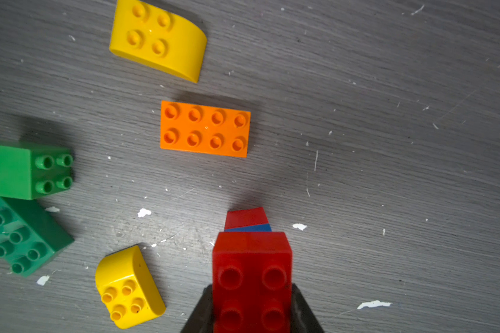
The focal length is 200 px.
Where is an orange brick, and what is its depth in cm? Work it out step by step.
Pixel: (202, 129)
Edges: (160, 124), (248, 134)
Apparent size = sqrt((248 - 160)**2 + (134 - 124)**2) = 89 px
Actual size ~ 6.0 cm
Depth = focal length * actual size / apparent size = 200 * 6.0 / 89 = 13.5 cm
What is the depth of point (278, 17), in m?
0.149
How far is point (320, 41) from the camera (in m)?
0.153
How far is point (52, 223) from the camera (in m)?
0.159
